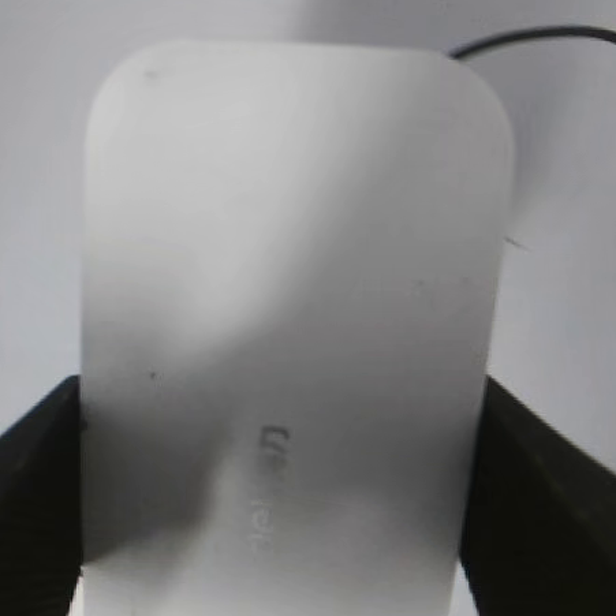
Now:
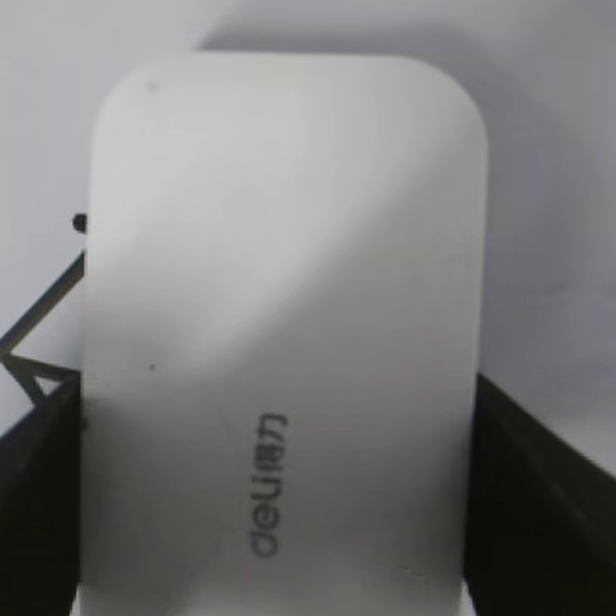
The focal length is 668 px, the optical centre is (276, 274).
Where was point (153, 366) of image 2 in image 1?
moved
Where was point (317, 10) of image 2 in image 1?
out of view
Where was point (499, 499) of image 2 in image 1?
on the gripper
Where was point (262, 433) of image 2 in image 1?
moved
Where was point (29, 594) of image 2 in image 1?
on the gripper
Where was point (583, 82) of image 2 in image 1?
out of view
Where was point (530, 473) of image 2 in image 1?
on the gripper
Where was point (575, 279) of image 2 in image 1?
out of view
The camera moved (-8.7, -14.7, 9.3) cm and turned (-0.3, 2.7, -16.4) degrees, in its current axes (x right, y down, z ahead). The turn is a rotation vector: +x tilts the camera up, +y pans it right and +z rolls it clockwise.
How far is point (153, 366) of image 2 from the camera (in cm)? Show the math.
In image 1: it moved, so can't triangulate
Estimated depth: about 10.2 cm
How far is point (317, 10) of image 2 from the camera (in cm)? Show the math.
In image 1: out of view, so can't triangulate
Estimated depth: about 13.9 cm
